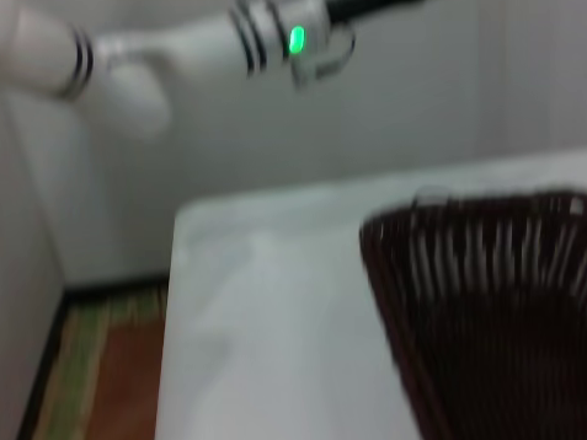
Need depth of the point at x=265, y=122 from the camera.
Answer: 1702 millimetres.
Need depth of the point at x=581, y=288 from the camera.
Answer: 578 millimetres.
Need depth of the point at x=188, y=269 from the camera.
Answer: 705 millimetres.
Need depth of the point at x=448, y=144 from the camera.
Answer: 1769 millimetres.
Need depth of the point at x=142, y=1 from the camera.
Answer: 1487 millimetres.
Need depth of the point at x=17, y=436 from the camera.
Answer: 1508 millimetres.
